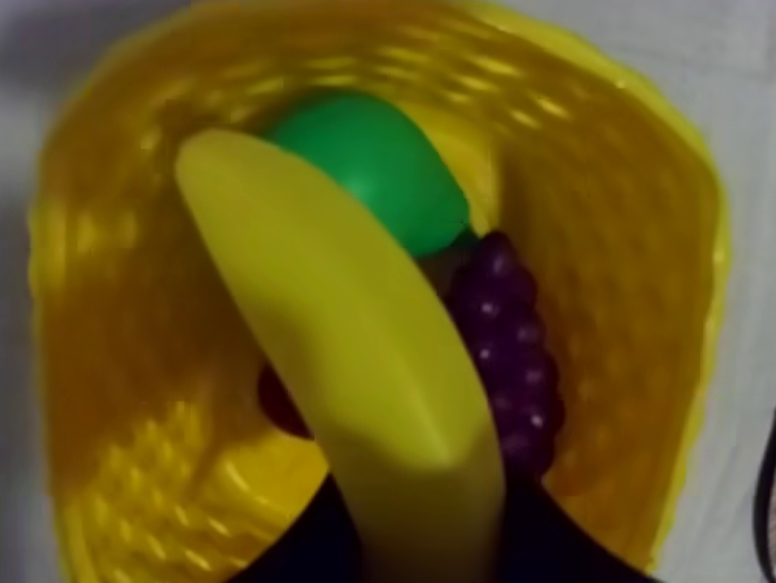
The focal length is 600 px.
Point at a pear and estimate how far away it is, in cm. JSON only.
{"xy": [364, 163], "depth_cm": 19.2}
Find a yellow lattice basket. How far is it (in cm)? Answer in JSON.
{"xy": [628, 296], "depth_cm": 19.0}
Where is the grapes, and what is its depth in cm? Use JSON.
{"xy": [513, 348], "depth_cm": 19.8}
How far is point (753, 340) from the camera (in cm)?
28.6
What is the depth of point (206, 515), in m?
0.216
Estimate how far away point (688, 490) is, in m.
0.305
